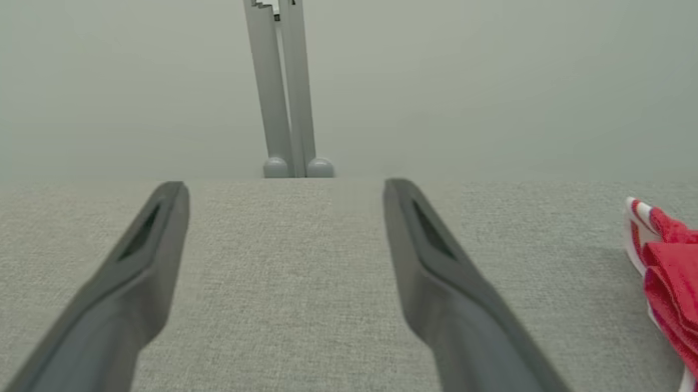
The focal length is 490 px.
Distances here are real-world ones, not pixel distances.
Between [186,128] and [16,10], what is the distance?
0.314 meters

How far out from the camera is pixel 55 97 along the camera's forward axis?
731 millimetres

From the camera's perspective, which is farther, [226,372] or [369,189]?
[369,189]

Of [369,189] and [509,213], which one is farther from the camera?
[369,189]

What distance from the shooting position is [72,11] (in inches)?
25.90

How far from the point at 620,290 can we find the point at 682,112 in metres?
0.501

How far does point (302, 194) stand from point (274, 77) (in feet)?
1.105

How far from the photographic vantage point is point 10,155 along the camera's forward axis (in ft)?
2.597

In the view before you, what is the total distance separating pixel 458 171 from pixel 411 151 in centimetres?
7.4

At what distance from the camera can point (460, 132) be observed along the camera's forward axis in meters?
0.723

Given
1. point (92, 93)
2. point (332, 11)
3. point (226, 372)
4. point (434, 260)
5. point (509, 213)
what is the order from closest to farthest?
point (434, 260) → point (226, 372) → point (509, 213) → point (332, 11) → point (92, 93)

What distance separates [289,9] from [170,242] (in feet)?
2.003

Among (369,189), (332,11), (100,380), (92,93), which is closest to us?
(100,380)

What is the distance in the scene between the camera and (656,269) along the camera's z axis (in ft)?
0.870

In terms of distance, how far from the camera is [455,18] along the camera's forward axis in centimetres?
64.1

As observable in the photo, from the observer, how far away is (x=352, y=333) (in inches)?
10.82

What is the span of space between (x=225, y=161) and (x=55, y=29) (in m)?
0.330

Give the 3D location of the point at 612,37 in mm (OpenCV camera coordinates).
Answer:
(320, -196, 647)

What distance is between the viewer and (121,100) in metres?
0.729

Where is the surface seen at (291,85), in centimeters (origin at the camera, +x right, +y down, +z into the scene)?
(-8.2, -15.8, 70.0)

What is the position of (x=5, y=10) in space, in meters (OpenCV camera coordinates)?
(-0.519, -0.281, 0.658)

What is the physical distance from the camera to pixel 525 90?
68.7 cm

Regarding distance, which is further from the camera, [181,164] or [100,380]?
[181,164]
